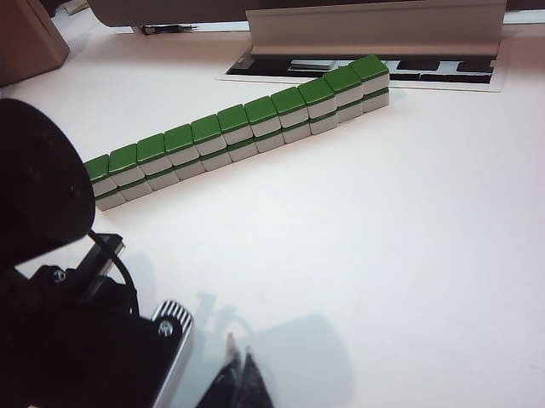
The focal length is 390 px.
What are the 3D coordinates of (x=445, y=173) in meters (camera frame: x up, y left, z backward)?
(0.028, -0.160, -0.368)

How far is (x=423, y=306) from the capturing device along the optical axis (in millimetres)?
288

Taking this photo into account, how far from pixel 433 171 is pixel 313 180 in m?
0.117

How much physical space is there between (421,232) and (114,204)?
33.8 cm

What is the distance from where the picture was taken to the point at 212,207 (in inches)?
16.35

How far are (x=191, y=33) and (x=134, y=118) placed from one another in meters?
0.278

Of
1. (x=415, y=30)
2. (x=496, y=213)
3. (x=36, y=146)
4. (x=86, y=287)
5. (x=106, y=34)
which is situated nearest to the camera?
(x=36, y=146)

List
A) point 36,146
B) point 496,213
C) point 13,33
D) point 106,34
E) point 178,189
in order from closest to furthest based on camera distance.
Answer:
point 36,146 < point 496,213 < point 178,189 < point 13,33 < point 106,34

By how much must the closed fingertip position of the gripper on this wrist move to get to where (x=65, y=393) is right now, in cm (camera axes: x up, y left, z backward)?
(-4.7, 8.4, -7.5)

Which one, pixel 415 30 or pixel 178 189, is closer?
pixel 178 189

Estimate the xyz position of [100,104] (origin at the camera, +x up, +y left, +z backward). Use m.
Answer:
(0.164, 0.295, -0.650)

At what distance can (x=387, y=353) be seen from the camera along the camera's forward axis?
27.2cm

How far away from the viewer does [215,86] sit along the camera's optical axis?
0.600 metres

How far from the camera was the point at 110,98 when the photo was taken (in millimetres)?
660

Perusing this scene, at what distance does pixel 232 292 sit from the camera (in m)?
0.337

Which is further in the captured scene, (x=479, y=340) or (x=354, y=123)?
(x=354, y=123)

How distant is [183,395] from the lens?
0.287 m

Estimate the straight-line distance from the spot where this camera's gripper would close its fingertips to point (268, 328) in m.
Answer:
0.219

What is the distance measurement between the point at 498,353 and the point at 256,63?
1.695ft

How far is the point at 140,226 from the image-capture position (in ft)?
1.392

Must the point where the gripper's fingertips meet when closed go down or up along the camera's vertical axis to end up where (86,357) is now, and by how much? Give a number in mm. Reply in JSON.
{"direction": "down", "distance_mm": 35}

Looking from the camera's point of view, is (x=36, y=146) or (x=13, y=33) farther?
(x=13, y=33)

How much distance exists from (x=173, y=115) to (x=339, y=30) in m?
0.275

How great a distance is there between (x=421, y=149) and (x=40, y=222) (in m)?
0.350

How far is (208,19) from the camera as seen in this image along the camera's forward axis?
70.5 centimetres

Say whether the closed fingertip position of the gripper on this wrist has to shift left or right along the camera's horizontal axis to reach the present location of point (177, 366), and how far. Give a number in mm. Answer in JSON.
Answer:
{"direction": "left", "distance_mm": 38}

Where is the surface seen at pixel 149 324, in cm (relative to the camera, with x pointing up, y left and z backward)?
(-6.0, 6.3, -19.2)
